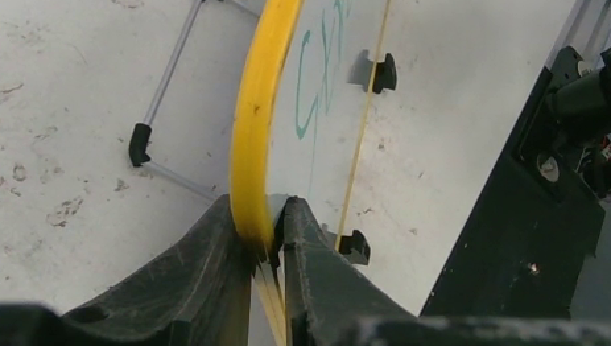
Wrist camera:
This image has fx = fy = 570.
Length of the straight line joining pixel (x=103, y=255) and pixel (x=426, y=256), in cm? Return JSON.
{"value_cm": 24.4}
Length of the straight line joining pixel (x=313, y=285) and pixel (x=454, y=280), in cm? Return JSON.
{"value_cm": 39.0}
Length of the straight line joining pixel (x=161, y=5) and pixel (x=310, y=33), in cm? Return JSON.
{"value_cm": 28.1}
